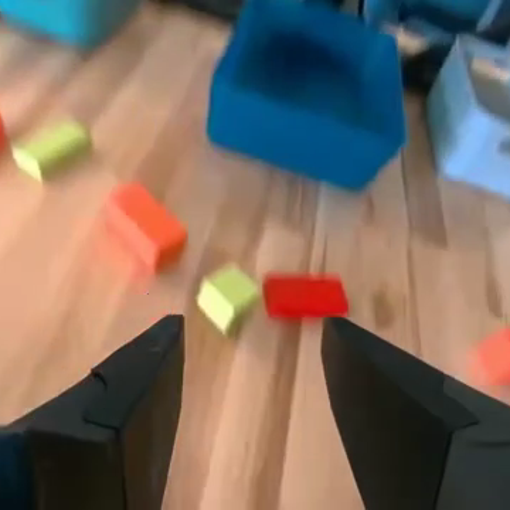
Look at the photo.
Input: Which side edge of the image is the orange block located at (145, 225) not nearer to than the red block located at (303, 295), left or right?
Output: right
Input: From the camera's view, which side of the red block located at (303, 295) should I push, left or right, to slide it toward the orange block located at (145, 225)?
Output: right
